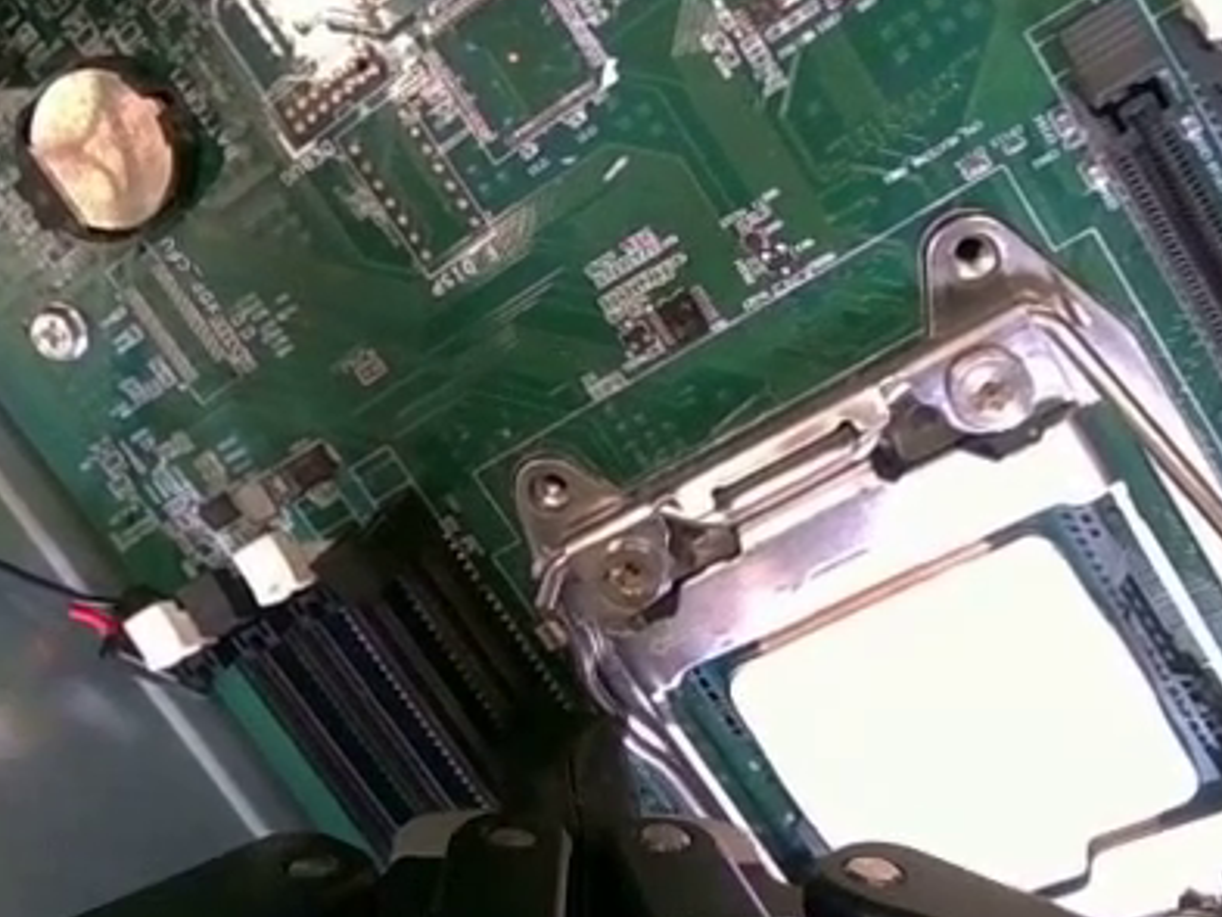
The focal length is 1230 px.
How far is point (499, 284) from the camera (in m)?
0.15
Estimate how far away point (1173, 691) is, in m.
0.14
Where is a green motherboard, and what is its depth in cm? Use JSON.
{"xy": [499, 97], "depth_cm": 14.2}
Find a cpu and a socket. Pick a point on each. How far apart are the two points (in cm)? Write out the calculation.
Cpu: at (968, 710), depth ≈ 14.3 cm
Socket: at (993, 601), depth ≈ 13.8 cm
Gap in the image plane ≈ 1.4 cm
Depth gap = 14.3 − 13.8 = 0.5 cm
Straight-line distance = √(gap in the image plane² + depth gap²) = √(1.4² + 0.5²) = 1.5 cm
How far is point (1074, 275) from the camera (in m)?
0.13
